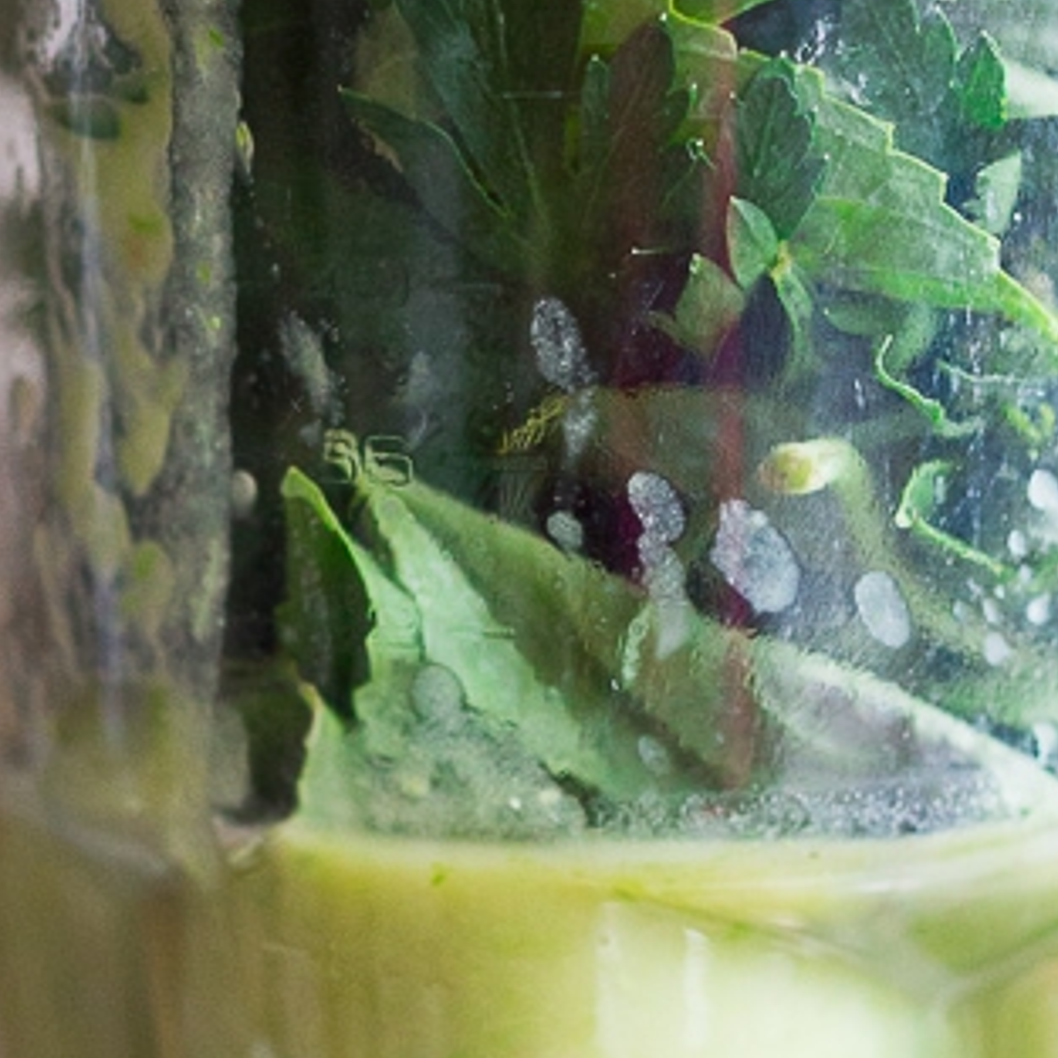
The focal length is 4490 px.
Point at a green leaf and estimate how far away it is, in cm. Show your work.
Location: (667, 677)
Endpoints: (397, 576), (1046, 806)
Apparent size = √((1046 − 397)² + (806 − 576)²) = 689 px
True size ≈ 6.0 cm
Distance from the camera = focal length × true size ÷ apparent size = 4490 × 6.0 ÷ 689 = 39.1 cm
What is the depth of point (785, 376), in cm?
38.7
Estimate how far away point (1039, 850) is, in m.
0.41
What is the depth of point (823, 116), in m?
0.38
